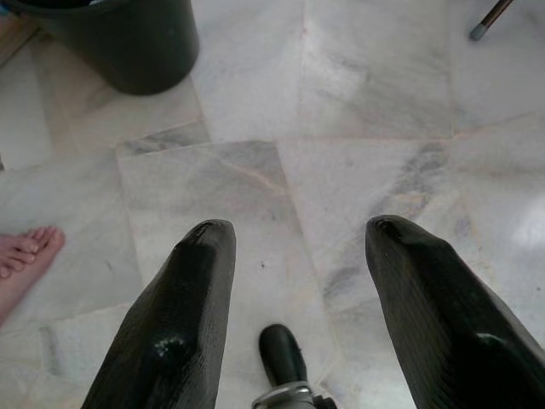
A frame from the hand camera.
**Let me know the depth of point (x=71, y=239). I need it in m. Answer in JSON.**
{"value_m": 0.687}

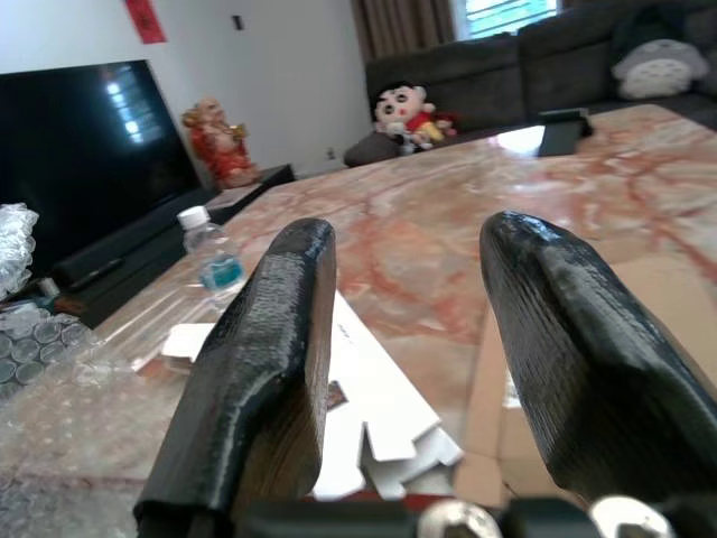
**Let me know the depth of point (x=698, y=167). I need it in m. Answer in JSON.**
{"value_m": 0.552}

